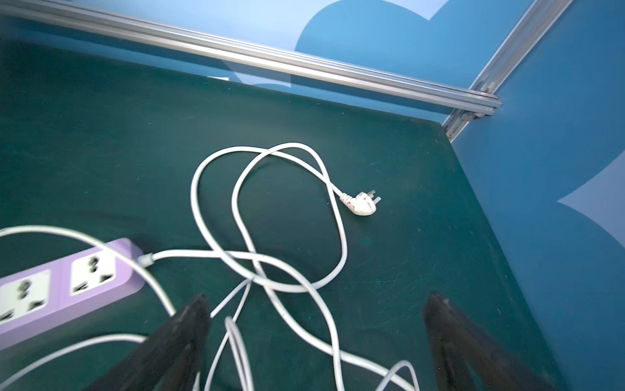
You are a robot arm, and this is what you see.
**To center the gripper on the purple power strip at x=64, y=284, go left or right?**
My answer: left.

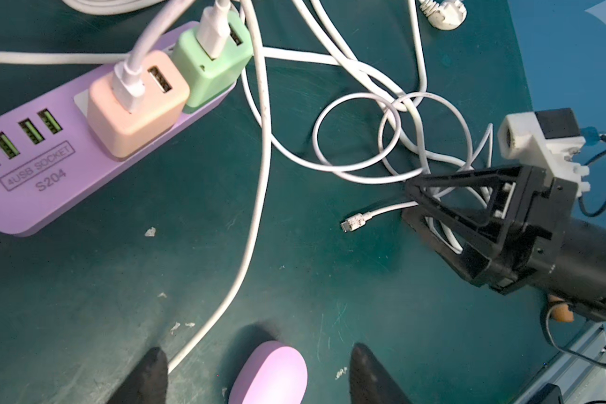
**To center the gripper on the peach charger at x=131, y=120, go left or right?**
My answer: left.

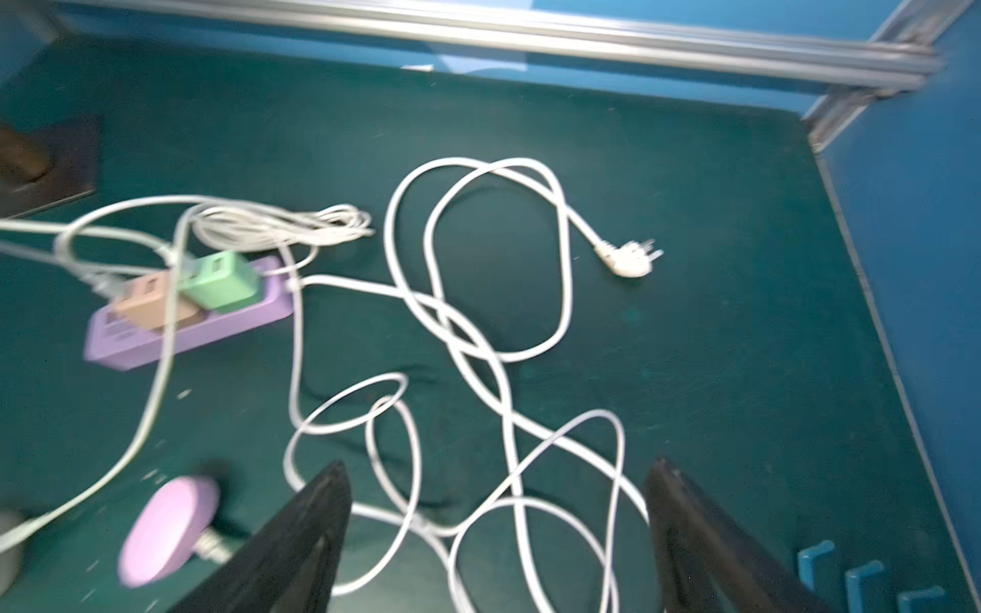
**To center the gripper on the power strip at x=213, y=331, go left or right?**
My answer: left.

